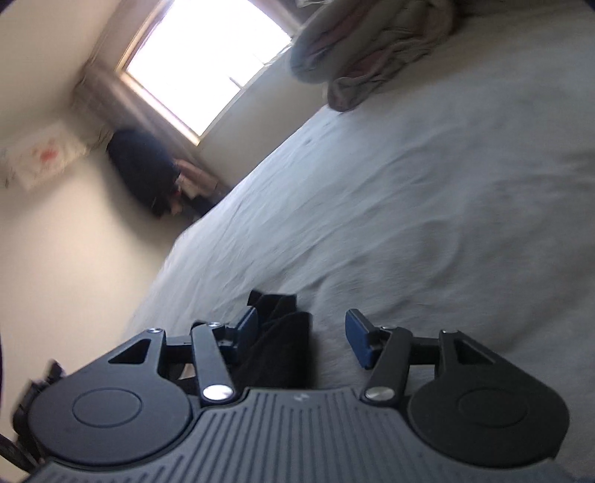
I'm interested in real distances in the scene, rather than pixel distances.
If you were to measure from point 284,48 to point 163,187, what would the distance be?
159.3 cm

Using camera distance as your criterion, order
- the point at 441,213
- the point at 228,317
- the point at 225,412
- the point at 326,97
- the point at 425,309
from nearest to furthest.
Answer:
the point at 225,412, the point at 425,309, the point at 441,213, the point at 228,317, the point at 326,97

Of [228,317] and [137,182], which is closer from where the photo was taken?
[228,317]

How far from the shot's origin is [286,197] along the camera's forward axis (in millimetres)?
516

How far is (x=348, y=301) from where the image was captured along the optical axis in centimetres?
19.6

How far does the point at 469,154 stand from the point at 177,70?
276.5 cm

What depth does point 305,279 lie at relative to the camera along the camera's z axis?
26.3 cm

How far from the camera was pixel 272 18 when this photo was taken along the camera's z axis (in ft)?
5.29

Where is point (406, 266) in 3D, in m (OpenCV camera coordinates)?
(0.071, 0.013, 0.175)

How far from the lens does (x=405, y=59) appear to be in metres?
0.54

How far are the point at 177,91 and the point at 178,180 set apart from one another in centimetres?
90.2

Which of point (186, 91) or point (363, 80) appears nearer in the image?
point (363, 80)

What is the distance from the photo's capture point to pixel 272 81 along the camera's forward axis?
1.97 m

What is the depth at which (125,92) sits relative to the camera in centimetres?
199.9

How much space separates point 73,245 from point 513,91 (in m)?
2.48

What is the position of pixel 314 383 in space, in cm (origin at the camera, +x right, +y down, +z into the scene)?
(0.8, 8.2, 15.1)

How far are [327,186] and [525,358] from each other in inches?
13.49

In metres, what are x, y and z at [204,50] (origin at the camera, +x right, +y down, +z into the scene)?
(-0.865, -1.771, 1.915)

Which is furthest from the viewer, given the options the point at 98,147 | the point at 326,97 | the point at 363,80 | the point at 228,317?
the point at 98,147

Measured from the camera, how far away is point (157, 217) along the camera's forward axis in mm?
2392

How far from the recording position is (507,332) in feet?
0.30

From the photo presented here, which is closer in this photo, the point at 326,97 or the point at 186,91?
the point at 326,97

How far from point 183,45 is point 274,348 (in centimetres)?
278.2
